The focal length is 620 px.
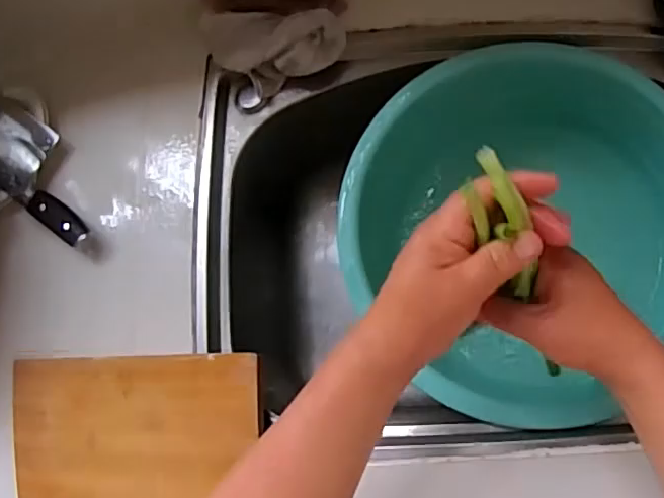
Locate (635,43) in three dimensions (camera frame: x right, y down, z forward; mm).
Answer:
(296, -225, 561)

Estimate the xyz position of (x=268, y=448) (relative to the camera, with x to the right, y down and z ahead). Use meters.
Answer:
(-0.039, 0.112, 0.343)

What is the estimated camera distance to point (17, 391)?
2.034ft

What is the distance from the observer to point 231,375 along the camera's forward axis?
1.839 feet

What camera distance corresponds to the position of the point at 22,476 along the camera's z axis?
598mm

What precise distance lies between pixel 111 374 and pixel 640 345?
0.48 metres

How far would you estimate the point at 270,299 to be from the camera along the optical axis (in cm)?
77.9

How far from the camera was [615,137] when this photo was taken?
57.8 cm

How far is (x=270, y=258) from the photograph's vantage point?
78.0 centimetres

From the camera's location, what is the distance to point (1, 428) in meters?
0.62

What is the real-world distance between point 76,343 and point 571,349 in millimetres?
496

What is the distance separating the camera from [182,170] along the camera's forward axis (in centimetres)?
63.2

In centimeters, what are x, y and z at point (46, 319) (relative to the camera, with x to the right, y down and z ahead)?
(-31.8, 6.3, 63.0)

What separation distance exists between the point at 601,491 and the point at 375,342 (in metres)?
0.29

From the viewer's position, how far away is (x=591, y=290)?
36.5 centimetres
